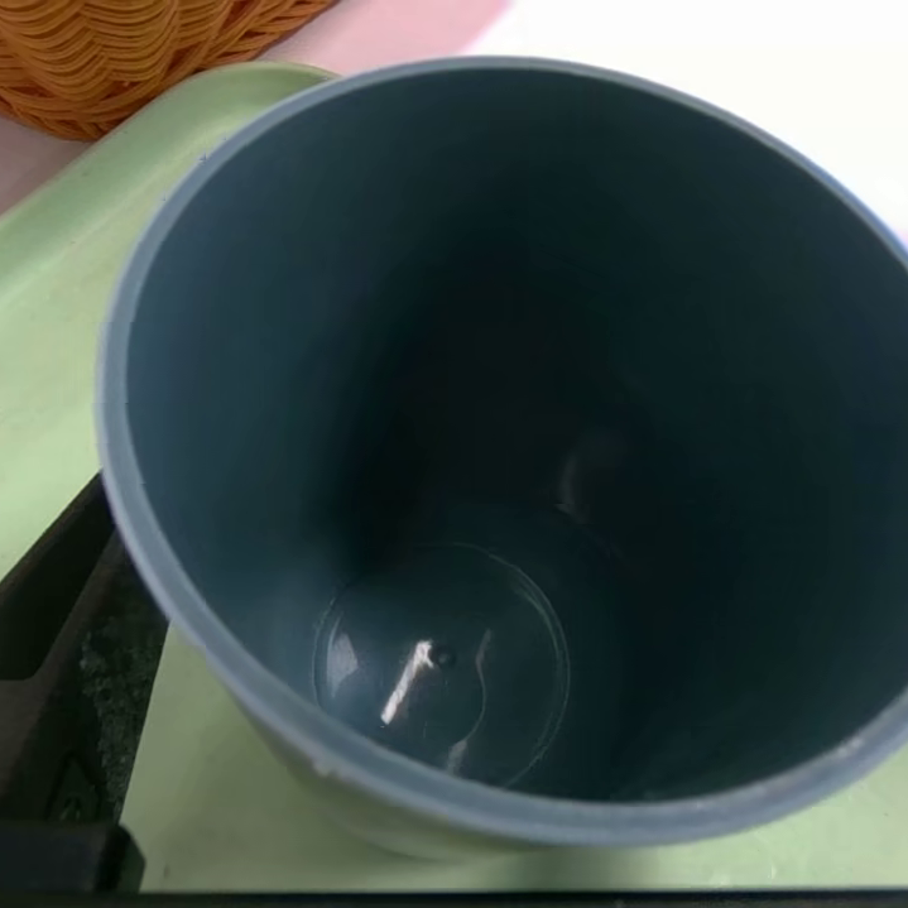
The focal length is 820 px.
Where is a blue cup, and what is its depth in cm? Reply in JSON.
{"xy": [524, 379], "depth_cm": 12.0}
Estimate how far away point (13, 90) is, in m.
0.20
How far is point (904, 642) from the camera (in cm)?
6.4
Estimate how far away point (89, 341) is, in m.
0.18
